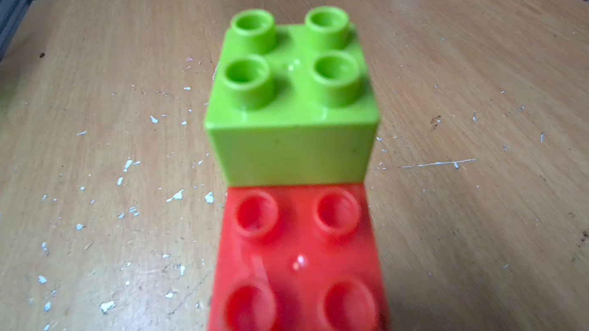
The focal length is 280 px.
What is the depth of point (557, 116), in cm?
24.2
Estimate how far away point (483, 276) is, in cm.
17.2
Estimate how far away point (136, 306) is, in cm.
17.5
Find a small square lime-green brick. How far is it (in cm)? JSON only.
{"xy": [292, 117], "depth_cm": 5.3}
